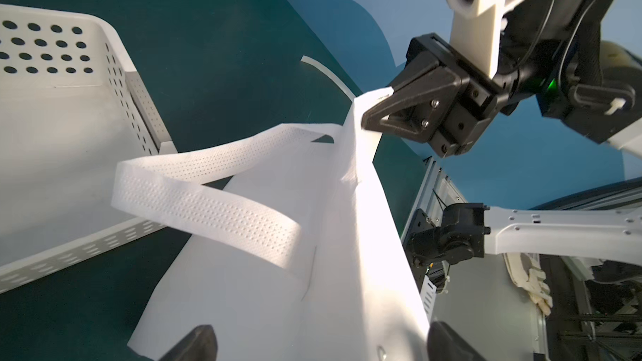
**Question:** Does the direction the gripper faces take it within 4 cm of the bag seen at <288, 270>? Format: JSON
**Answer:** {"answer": true}

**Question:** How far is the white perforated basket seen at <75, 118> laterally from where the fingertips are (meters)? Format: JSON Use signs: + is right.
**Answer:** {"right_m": -0.280}

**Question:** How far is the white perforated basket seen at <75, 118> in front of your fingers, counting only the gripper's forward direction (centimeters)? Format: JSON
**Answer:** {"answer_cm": 20.9}

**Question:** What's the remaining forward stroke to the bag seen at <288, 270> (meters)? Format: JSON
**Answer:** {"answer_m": 0.030}

